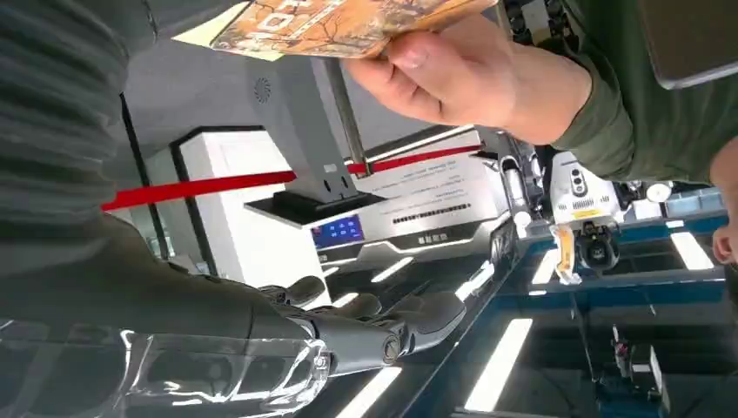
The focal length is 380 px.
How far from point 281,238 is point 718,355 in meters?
3.710

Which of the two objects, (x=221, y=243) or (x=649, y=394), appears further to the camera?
(x=221, y=243)

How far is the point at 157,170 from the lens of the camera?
3865mm

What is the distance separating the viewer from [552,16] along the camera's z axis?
5.869 ft

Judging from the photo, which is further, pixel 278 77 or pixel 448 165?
pixel 448 165

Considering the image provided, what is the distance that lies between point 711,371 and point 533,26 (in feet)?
9.013

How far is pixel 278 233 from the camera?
3777mm

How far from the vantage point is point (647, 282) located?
11.818 feet

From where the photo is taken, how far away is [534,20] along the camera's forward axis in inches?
71.79

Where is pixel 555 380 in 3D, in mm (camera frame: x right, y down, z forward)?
(1507, 1359, 3023)

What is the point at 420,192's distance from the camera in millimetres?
8132

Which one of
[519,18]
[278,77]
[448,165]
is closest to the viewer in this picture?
[278,77]

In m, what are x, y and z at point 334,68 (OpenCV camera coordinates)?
(-0.179, -0.737, 1.922)

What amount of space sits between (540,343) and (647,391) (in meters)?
1.859

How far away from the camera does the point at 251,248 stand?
11.508 ft

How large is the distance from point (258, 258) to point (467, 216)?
518.5 cm

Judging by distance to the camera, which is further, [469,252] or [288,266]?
[469,252]

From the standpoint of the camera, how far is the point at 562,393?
287.0cm

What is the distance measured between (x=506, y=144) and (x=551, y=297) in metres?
2.801

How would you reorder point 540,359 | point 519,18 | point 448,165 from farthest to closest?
1. point 448,165
2. point 540,359
3. point 519,18

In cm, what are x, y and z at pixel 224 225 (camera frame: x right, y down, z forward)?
(-132.0, 11.6, 343.1)

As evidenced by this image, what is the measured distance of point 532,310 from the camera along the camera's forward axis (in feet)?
13.668

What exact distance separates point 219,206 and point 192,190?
2.439 metres
